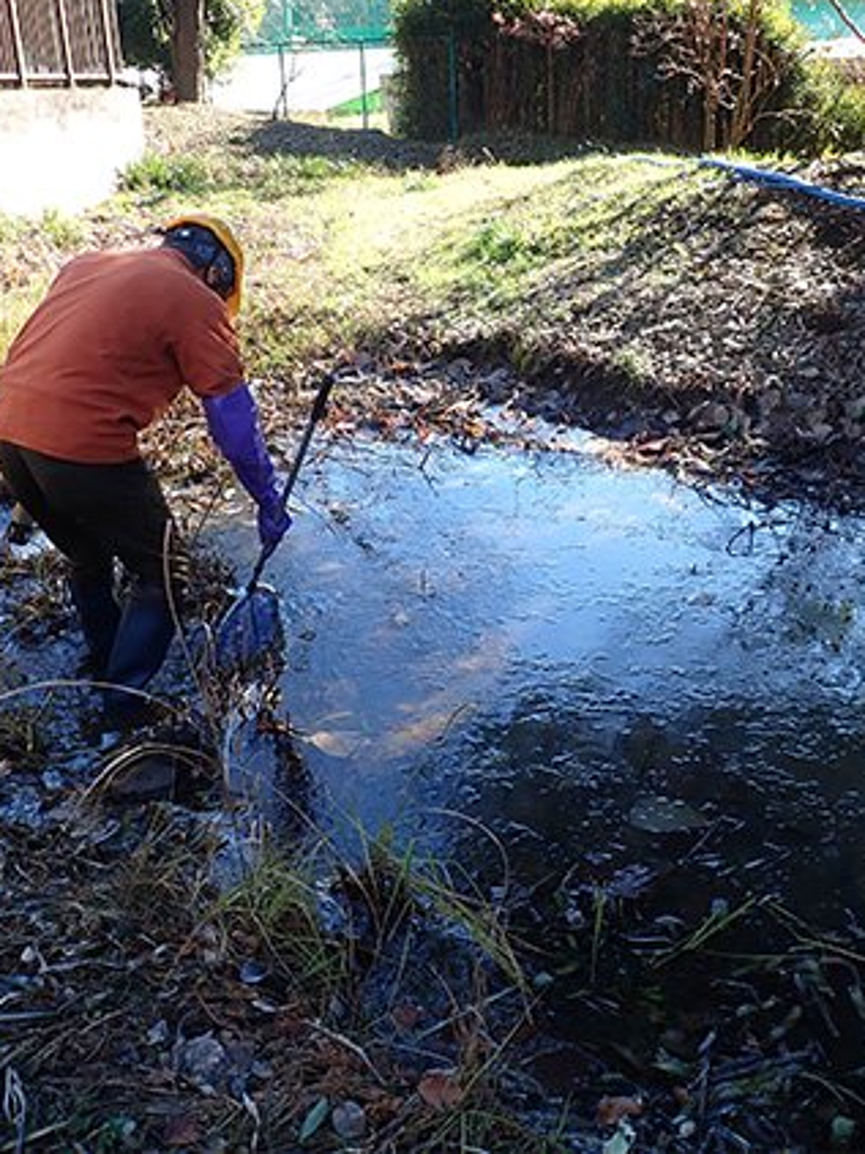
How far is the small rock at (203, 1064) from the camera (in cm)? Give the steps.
Edge pixels: (182, 1042), (219, 1082)
True size ≈ 11.8 cm
Size in pixels = √((219 − 182)² + (1082 − 1042)²) = 54 px
Focal length ≈ 1110 px
Distance from the camera = focal length × true size ÷ size in pixels = 1110 × 11.8 ÷ 54 = 242.6 cm
